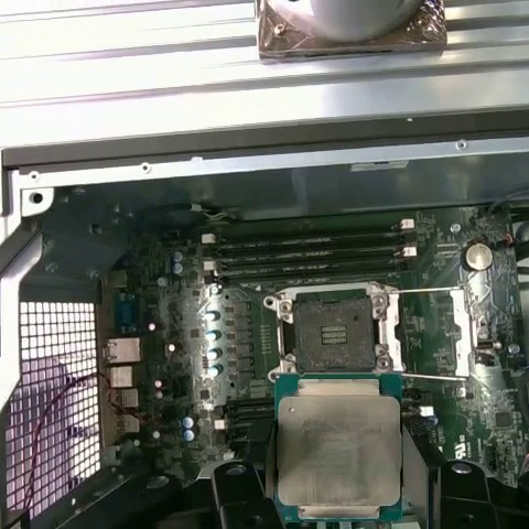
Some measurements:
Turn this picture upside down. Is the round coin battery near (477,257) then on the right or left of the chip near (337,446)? Left.
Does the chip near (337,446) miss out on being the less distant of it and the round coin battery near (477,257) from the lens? No.
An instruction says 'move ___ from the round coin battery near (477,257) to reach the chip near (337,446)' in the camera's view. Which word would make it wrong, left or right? Right.
